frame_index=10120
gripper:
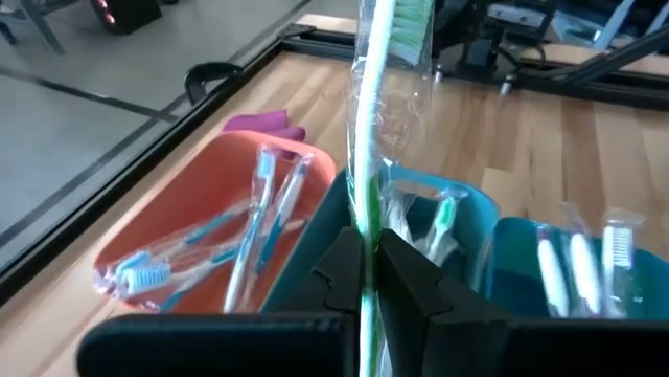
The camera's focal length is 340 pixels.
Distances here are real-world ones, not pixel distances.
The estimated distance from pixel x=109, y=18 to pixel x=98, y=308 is 3.72 m.
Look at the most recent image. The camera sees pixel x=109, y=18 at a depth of 3.07 m.
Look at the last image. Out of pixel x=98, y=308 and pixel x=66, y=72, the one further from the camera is pixel x=66, y=72.
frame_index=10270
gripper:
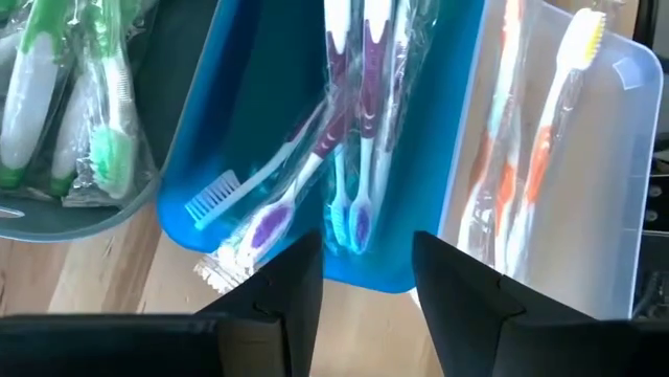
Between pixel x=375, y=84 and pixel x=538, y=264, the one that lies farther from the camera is pixel x=538, y=264.
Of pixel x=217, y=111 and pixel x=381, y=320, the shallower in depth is pixel x=217, y=111.
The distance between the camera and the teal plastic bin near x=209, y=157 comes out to 0.19 m.
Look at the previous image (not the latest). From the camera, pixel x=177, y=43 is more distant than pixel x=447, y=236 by 2.70 m.
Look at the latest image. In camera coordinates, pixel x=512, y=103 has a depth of 0.20 m.
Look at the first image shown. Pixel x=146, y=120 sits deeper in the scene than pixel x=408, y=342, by 2.11 m.
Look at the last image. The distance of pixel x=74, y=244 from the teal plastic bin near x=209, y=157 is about 0.09 m.
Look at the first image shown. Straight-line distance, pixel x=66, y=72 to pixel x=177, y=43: 0.89 m.
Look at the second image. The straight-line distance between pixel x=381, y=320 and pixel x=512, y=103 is 0.16 m.
